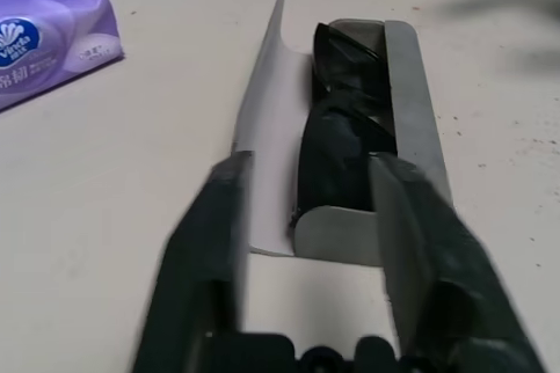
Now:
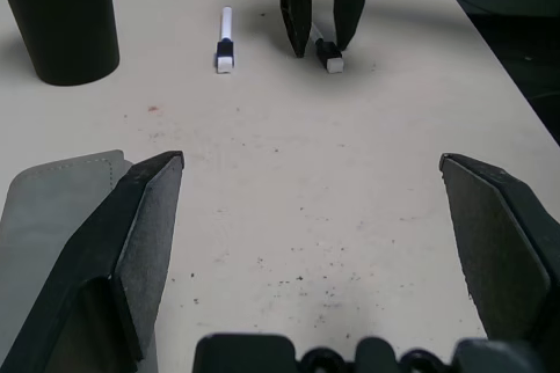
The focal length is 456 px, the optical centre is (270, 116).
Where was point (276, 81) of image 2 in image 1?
[534, 8]
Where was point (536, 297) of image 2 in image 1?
on the gripper
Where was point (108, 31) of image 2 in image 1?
out of view
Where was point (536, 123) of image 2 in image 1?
out of view
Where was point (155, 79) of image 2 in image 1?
out of view
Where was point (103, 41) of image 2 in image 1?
out of view
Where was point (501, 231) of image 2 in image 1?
on the gripper
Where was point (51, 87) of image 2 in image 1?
out of view
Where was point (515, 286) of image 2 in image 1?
on the gripper
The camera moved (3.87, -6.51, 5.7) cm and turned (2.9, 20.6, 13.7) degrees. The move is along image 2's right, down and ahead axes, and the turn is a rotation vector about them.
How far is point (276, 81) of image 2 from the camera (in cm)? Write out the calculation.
Same point in image 1: (534, 8)
Lens distortion: small
Without the rotation = (534, 8) rotated by (-2.9, -20.6, -13.7) degrees = (321, 9)
Shift in y = 9 - 81 = -72 px
Pixels from centre = 9 - 116 = -107 px
Depth = (focal length · move down - pixels from centre · move ahead) / shift = (456 · (-6.51) - (-107) · 5.7) / (-72) = (-2968.56 - (-609.9)) / (-72) = -2358.66 / (-72) = 32.8 cm
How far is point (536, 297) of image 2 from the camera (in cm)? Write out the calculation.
Same point in image 1: it moves with the camera, so can't triangulate
Depth ≈ 7.5 cm
